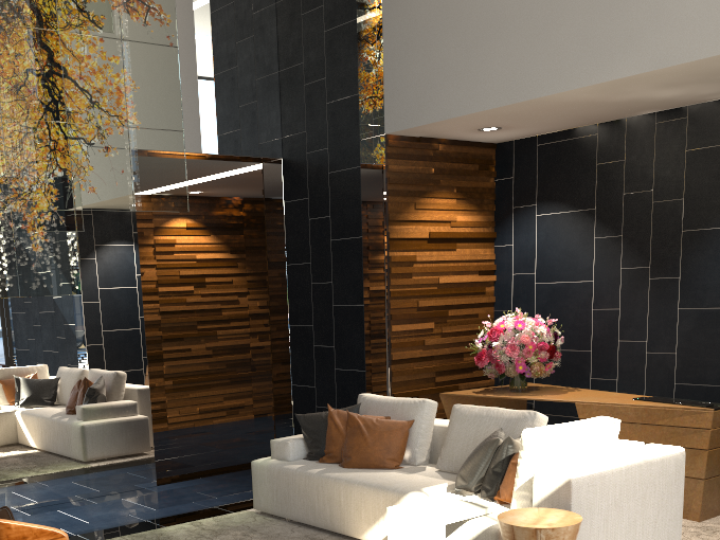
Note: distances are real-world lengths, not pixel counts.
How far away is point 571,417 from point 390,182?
2491 mm

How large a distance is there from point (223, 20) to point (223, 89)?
55 cm

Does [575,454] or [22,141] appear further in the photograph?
[22,141]

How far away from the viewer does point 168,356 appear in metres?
11.1

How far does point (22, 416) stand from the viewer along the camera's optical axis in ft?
22.8

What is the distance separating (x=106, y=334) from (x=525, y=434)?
13.2 feet

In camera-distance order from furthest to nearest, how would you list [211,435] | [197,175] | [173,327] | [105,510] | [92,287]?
[173,327] → [211,435] → [197,175] → [92,287] → [105,510]

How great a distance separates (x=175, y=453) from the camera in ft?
30.7

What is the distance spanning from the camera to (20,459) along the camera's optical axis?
691 centimetres

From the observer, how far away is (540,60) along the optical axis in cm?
661

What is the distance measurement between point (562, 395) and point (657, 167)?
5.94 ft

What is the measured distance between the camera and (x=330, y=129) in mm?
8237

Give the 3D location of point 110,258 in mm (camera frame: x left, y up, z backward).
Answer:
(2030, 96, -7555)

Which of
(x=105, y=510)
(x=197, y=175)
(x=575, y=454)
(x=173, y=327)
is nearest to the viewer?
(x=575, y=454)

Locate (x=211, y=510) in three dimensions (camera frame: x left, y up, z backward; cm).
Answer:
(113, -180, -672)

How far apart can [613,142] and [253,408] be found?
603 cm

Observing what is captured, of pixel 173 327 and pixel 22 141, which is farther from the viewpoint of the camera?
pixel 173 327

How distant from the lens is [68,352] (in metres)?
7.25

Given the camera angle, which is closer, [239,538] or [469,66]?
[239,538]

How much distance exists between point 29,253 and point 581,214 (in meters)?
4.36

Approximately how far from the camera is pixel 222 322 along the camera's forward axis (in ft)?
38.3

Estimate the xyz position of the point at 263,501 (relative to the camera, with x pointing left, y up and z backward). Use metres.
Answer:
(0.70, -1.65, -6.46)

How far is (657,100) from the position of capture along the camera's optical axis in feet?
22.8
